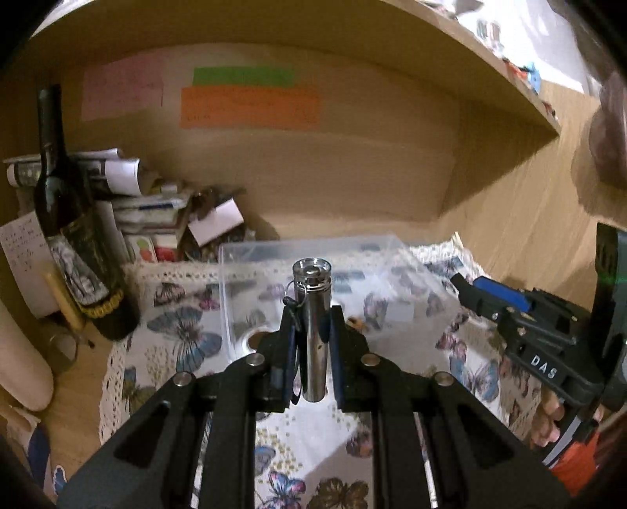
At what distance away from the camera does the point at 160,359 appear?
0.206m

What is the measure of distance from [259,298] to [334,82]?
0.331m

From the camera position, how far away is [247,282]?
0.327 m

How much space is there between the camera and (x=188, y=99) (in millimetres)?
248

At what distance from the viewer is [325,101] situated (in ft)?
1.012

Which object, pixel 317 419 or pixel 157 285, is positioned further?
pixel 157 285

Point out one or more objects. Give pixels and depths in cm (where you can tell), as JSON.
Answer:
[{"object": "metal cylinder", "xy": [315, 332], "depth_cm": 10.9}, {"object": "dark bottle", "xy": [74, 218]}, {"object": "orange note", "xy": [249, 107], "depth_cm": 28.5}]

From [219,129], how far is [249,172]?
0.084m

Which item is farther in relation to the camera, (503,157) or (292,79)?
(503,157)

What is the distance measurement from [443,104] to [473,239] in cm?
27.4

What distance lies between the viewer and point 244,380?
0.221 feet

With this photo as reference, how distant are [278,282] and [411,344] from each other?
205 mm

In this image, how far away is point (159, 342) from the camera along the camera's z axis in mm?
219

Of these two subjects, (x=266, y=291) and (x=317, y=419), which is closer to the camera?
(x=317, y=419)

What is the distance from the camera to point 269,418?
7.33 inches

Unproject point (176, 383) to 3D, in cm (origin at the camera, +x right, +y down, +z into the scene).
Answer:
(-4.5, 4.3, 6.1)

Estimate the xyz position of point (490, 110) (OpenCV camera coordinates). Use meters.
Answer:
(0.343, -0.276, 0.309)

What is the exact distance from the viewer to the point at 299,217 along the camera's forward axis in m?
0.418
